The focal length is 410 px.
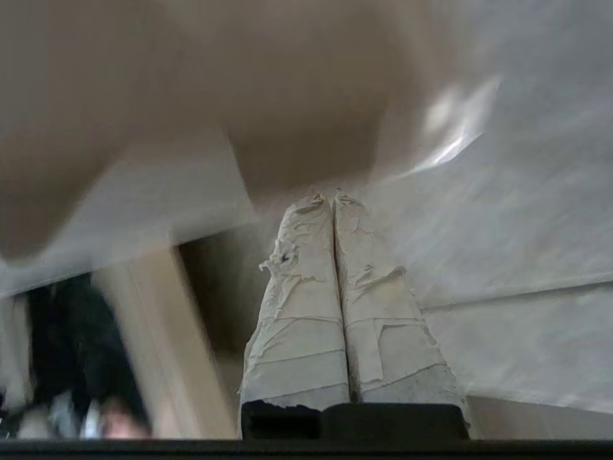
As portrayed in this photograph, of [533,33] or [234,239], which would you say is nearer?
[533,33]

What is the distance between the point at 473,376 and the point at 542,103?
16.7 cm

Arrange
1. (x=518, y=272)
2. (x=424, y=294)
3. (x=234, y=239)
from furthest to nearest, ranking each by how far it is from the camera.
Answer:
(x=234, y=239)
(x=424, y=294)
(x=518, y=272)

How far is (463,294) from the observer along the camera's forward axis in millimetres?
242

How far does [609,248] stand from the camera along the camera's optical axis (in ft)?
0.557

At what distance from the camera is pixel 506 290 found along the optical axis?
21.8 cm

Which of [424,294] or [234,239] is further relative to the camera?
[234,239]

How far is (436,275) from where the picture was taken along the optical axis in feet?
0.840

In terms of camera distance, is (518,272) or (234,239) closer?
(518,272)

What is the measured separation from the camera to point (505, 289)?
218mm

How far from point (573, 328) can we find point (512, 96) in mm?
112

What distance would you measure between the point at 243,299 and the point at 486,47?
0.446m

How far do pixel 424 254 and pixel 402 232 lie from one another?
2.1 centimetres

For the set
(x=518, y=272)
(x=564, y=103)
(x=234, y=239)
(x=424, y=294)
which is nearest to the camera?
(x=564, y=103)

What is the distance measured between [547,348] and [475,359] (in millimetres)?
49

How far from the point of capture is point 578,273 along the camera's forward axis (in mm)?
184

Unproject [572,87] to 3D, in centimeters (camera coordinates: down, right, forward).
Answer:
(-5.5, 10.3, 16.1)

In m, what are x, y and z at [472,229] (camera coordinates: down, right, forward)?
(-0.001, 0.088, 0.223)

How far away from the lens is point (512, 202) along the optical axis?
0.650 ft

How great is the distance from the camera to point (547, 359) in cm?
21.3

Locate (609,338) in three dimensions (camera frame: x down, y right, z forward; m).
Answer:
(0.048, 0.134, 0.185)

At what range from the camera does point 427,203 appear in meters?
0.244

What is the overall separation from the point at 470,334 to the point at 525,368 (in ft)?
0.110
